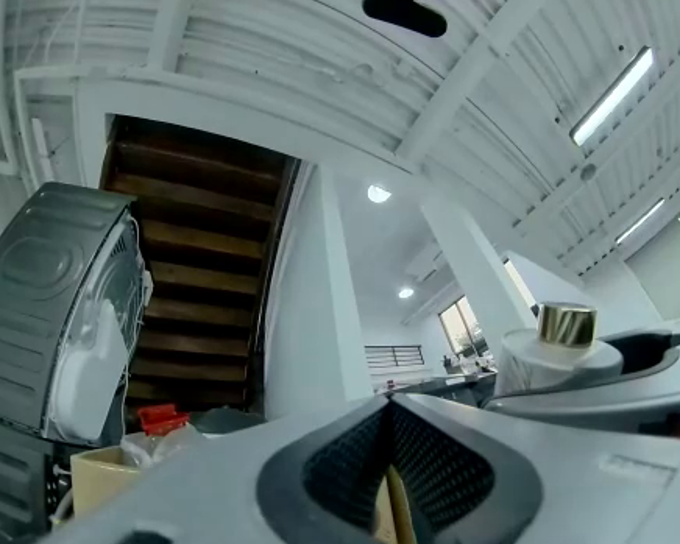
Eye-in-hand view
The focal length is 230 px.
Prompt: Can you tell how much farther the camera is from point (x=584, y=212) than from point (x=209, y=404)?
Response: 49 cm

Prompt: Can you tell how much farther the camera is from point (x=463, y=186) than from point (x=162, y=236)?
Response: 53 cm

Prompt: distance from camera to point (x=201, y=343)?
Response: 170 cm

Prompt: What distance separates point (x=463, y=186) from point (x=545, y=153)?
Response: 94 cm

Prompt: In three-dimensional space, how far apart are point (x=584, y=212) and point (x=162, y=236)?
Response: 477 cm

